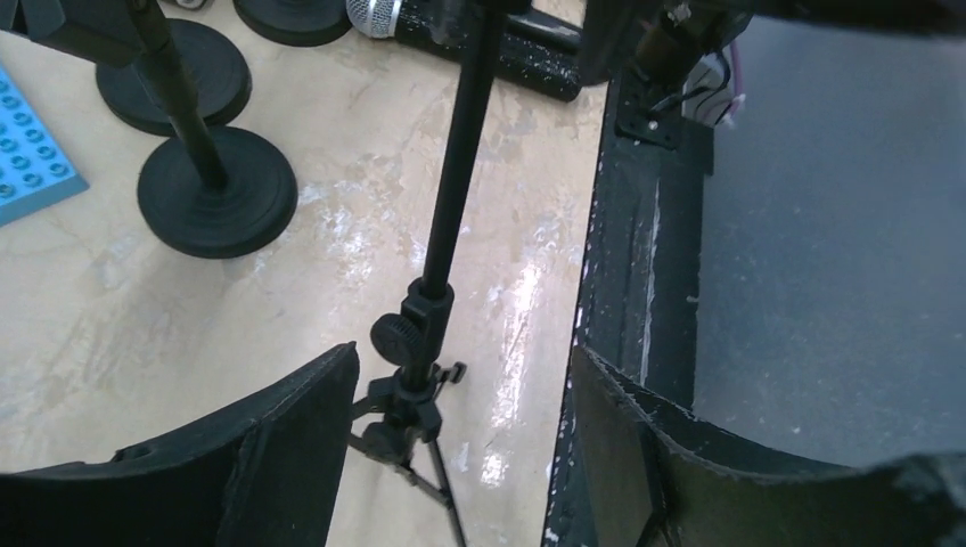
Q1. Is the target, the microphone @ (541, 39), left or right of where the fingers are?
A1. Right.

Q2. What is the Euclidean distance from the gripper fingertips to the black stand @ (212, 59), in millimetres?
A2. 395 mm.

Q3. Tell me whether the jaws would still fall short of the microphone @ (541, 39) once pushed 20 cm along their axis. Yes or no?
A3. Yes.

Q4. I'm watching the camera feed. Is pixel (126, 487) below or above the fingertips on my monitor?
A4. Below.

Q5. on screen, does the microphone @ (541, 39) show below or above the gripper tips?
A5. Above.

